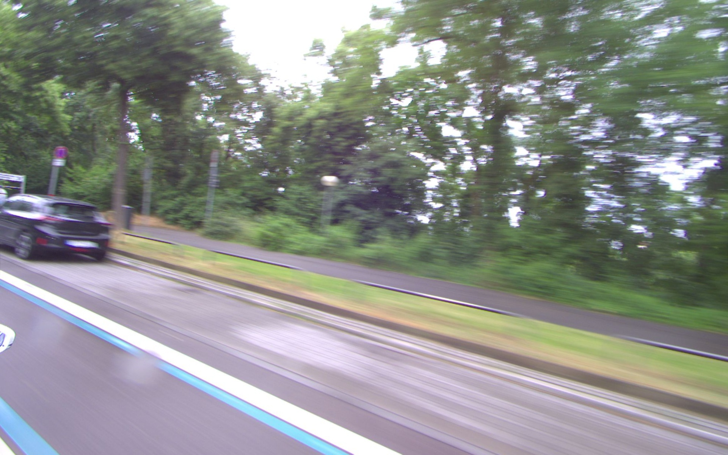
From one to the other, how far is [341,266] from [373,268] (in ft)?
3.68

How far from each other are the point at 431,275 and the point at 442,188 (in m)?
22.1

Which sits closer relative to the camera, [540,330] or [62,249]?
[540,330]

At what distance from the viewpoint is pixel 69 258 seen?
9527 mm

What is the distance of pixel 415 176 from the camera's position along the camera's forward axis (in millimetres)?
19602

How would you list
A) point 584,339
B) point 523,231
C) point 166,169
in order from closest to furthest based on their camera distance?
point 584,339 < point 523,231 < point 166,169

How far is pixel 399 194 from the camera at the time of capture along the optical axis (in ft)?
68.7

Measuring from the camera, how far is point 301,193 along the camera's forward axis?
855 inches

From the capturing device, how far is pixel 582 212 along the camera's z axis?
18.3 metres

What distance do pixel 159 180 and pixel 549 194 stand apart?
78.0 ft

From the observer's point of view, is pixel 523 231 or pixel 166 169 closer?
pixel 523 231

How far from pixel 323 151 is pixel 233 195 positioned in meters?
6.05

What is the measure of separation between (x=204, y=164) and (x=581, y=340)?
78.4 feet

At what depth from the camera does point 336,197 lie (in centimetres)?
2105

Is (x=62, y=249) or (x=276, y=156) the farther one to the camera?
(x=276, y=156)

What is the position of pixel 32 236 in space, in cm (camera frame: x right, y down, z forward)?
(-729, -3, 818)

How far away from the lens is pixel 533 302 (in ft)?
31.4

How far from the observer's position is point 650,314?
894 centimetres

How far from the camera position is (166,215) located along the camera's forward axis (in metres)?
22.6

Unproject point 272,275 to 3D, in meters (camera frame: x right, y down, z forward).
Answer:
(-2.10, 0.83, 8.47)

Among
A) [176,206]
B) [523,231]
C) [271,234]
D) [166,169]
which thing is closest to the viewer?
[271,234]

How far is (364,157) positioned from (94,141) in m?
22.7

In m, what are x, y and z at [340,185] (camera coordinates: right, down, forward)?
(-1.45, -2.84, 21.25)
